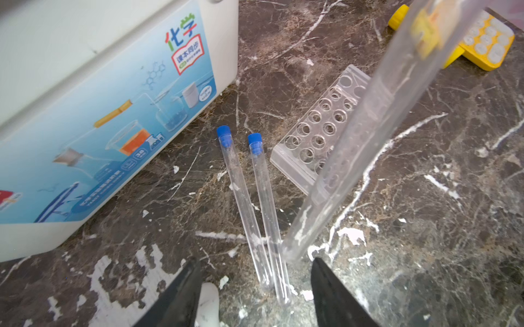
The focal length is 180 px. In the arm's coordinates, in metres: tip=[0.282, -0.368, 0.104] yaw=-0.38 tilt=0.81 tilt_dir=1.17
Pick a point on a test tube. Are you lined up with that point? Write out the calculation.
Test tube: pixel (255, 243)
Where the gripper would land if lowered straight down: (252, 251)
Offset right in the image ≈ 0.002 m
Offset up in the image ≈ 0.007 m
Image right, in the arm's axes = (cos(yaw), sin(yaw)) = (cos(-0.38), sin(-0.38)) = (0.929, -0.371)
Image up, in the arm's axes = (-sin(yaw), cos(yaw)) = (0.371, 0.929)
Move = offset right × image right + offset up × image up = 0.002 × (0.929, -0.371) + 0.007 × (0.371, 0.929) = (0.004, 0.006) m
New position = tip + move = (0.282, -0.368) + (0.004, 0.006) = (0.286, -0.362) m
Length of the move = √(0.004² + 0.006²) = 0.007 m
Lined up (within 0.02 m)? 0.007 < 0.02, so yes
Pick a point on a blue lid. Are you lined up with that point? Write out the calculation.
Blue lid: pixel (253, 138)
Where the gripper would land if lowered straight down: (252, 251)
Offset right in the image ≈ 0.002 m
Offset up in the image ≈ 0.109 m
Image right, in the arm's axes = (cos(yaw), sin(yaw)) = (cos(-0.38), sin(-0.38)) = (0.929, -0.371)
Image up, in the arm's axes = (-sin(yaw), cos(yaw)) = (0.371, 0.929)
Move = offset right × image right + offset up × image up = 0.002 × (0.929, -0.371) + 0.109 × (0.371, 0.929) = (0.042, 0.101) m
New position = tip + move = (0.282, -0.368) + (0.042, 0.101) = (0.324, -0.267) m
Length of the move = √(0.042² + 0.101²) = 0.109 m
Lined up (within 0.02 m)? 0.109 ≥ 0.02, so no
